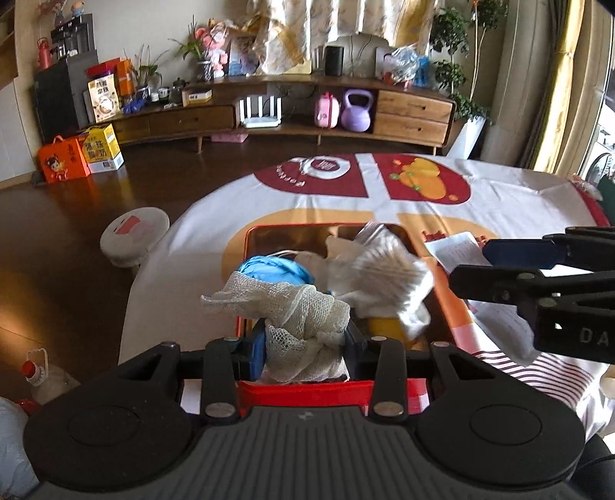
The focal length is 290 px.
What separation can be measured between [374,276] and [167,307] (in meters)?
0.23

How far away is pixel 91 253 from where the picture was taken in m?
1.09

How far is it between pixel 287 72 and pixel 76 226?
1.56 m

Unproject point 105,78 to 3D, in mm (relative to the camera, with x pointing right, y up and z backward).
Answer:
(-1354, 1211, -1322)

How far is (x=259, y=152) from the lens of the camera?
5.700 ft

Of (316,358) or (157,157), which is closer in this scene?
(316,358)

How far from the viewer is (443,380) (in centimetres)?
6.7

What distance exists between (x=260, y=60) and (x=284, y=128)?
492 millimetres

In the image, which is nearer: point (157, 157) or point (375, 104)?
point (375, 104)

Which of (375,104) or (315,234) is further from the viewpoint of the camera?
(375,104)

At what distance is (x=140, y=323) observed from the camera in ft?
0.94

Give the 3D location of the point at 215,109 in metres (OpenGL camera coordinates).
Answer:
(-0.537, 0.881, -1.514)

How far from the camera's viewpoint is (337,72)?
5.188 ft

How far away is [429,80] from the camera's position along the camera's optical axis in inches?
62.39

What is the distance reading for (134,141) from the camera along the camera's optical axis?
1.60 metres

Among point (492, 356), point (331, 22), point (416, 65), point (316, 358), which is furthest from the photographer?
point (416, 65)

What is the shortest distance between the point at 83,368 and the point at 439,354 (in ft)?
3.56

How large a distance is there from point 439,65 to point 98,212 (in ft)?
7.64

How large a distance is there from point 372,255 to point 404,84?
68.61 inches

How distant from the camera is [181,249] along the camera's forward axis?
1.233 feet

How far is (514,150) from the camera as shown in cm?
151.2

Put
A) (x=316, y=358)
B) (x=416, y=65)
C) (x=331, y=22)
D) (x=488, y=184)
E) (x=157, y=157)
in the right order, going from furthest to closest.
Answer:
(x=157, y=157)
(x=416, y=65)
(x=331, y=22)
(x=488, y=184)
(x=316, y=358)

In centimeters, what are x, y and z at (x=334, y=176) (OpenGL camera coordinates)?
(5.7, 15.3, -53.4)
